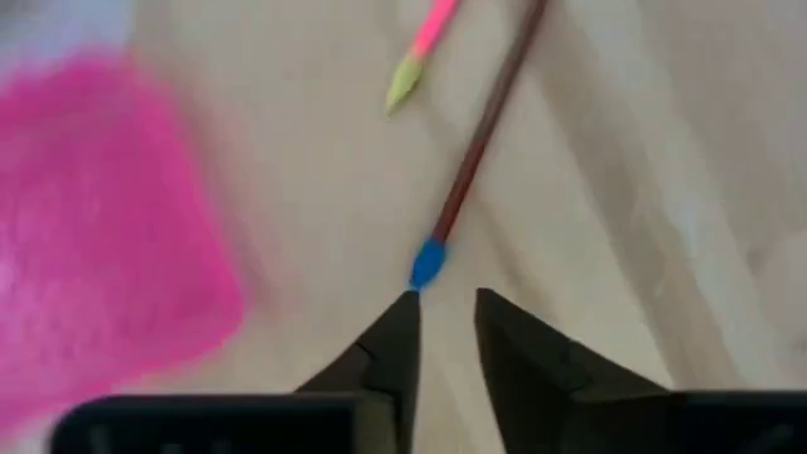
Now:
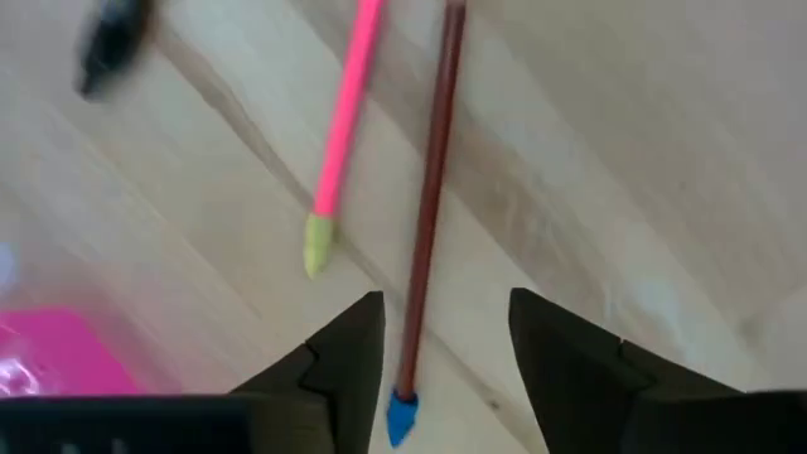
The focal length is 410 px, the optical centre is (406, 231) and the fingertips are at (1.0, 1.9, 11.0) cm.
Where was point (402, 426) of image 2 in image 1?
[430, 269]
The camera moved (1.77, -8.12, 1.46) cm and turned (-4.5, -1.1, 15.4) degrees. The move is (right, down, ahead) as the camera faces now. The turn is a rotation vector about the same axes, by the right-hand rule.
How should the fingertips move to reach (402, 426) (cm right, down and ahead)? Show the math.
In image 1: (430, 269)
Lens distortion: small
Without the rotation = (430, 269) rotated by (4.5, 1.1, -15.4) degrees = (443, 228)
Disparity in y = 228 - 426 = -198 px
Pixels from centre = 228 - 231 = -3 px
Depth = (focal length * move down - pixels from centre * move ahead) / disparity = (410 * (-8.12) - (-3) * 1.46) / (-198) = (-3329.2 - (-4.38)) / (-198) = -3324.82 / (-198) = 16.8 cm
Right of the camera = (x - centre x) * depth / focal length = (402 - 406) * 16.8 / 410 = -0.2 cm
Down from the camera = (y - centre y) * depth / focal length = (426 - 231) * 16.8 / 410 = 8.0 cm
From the fingertips = (right, down, depth) - fingertips = (-0.2, 8.0, 16.8) - (1.0, 1.9, 11.0) = (-1.2, 6.1, 5.8) cm
Between the fingers? no
